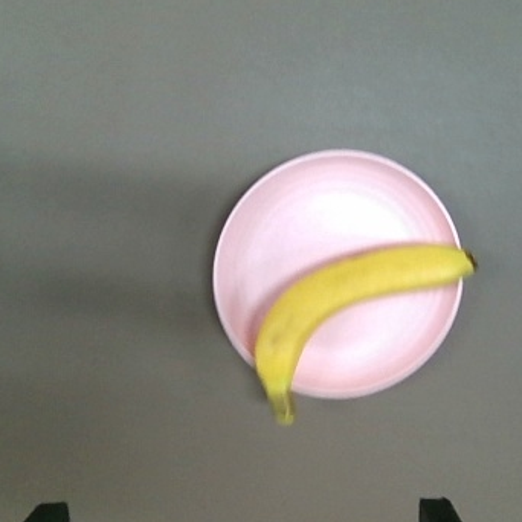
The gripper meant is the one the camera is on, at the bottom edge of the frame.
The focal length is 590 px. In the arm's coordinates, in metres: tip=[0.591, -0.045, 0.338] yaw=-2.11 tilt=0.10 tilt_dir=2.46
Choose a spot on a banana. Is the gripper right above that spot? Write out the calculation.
Banana: pixel (360, 295)
Spot straight below the gripper: (273, 284)
Error right in the image ≈ 0.066 m
Error up in the image ≈ -0.001 m
Image right, in the arm's axes = (cos(yaw), sin(yaw)) = (cos(-2.11), sin(-2.11)) = (-0.513, -0.858)
Image up, in the arm's axes = (-sin(yaw), cos(yaw)) = (0.858, -0.513)
Move = error right * image right + error up * image up = 0.066 * (-0.513, -0.858) + (-0.001) * (0.858, -0.513) = (-0.035, -0.056) m
New position = tip + move = (0.591, -0.045) + (-0.035, -0.056) = (0.556, -0.101) m
Length of the move = sqrt((-0.035)^2 + (-0.056)^2) = 0.066 m
Lined up (within 0.02 m)? 0.066 >= 0.02, so no
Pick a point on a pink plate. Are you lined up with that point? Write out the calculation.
Pink plate: pixel (327, 214)
Spot straight below the gripper: (273, 284)
Error right in the image ≈ 0.043 m
Error up in the image ≈ 0.056 m
Image right, in the arm's axes = (cos(yaw), sin(yaw)) = (cos(-2.11), sin(-2.11)) = (-0.513, -0.858)
Image up, in the arm's axes = (-sin(yaw), cos(yaw)) = (0.858, -0.513)
Move = error right * image right + error up * image up = 0.043 * (-0.513, -0.858) + 0.056 * (0.858, -0.513) = (0.026, -0.066) m
New position = tip + move = (0.591, -0.045) + (0.026, -0.066) = (0.617, -0.111) m
Length of the move = sqrt(0.026^2 + (-0.066)^2) = 0.071 m
Lined up (within 0.02 m)? 0.071 >= 0.02, so no
